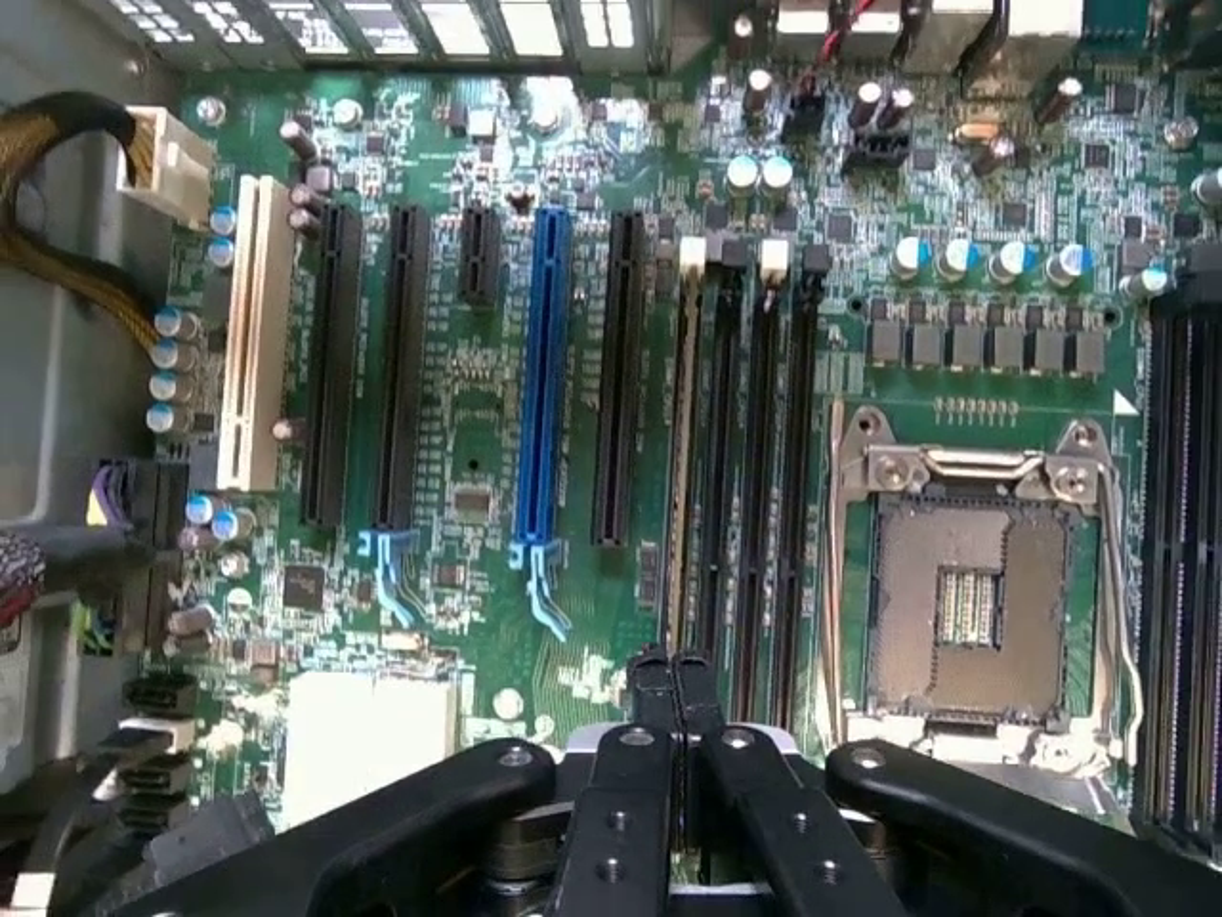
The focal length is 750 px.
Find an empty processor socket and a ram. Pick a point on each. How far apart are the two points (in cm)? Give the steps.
Empty processor socket: at (974, 585), depth ≈ 19.7 cm
Ram: at (682, 449), depth ≈ 20.4 cm
Offset across the image ≈ 8.5 cm
Depth offset = 20.4 - 19.7 = 0.7 cm
Total distance = √(offset across the image² + depth offset²) = √(8.5² + 0.7²) = 8.5 cm
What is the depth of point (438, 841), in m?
0.089
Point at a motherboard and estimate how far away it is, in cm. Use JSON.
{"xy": [461, 419], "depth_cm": 21.3}
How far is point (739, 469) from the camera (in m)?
0.204
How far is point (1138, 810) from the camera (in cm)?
19.0
